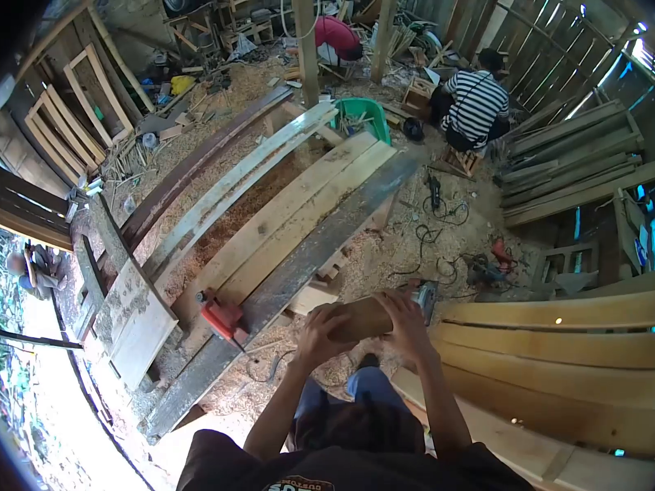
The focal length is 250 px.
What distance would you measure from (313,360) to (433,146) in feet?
6.531

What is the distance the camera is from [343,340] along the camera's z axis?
50.0 cm

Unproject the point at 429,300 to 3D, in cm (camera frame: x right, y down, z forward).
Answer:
(60.7, 32.9, 140.1)

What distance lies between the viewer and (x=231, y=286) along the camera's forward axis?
1008 mm

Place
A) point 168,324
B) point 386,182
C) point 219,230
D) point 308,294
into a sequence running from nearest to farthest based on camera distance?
point 168,324
point 386,182
point 308,294
point 219,230

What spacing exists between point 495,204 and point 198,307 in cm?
215.2

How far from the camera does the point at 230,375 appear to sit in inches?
52.67

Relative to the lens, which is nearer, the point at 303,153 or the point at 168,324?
the point at 168,324

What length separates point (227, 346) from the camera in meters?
0.919

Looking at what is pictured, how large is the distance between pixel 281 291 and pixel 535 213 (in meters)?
1.817

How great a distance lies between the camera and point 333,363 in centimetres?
139.1

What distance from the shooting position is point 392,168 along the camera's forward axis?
1.151 metres

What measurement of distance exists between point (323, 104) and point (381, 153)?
50.6 centimetres

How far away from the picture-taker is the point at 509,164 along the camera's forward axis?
1740 mm

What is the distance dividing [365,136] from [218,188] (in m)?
0.806

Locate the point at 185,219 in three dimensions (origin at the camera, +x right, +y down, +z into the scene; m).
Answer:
(-0.696, -0.132, 1.095)

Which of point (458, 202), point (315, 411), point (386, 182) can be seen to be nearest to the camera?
point (315, 411)

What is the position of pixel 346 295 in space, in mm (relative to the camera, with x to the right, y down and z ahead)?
(114, 299, 1506)

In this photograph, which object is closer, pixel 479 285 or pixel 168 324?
pixel 168 324

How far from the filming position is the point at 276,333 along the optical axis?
4.631 feet

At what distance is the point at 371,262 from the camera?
156.4 centimetres

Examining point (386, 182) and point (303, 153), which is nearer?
point (386, 182)

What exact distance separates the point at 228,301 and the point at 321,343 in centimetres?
55.3
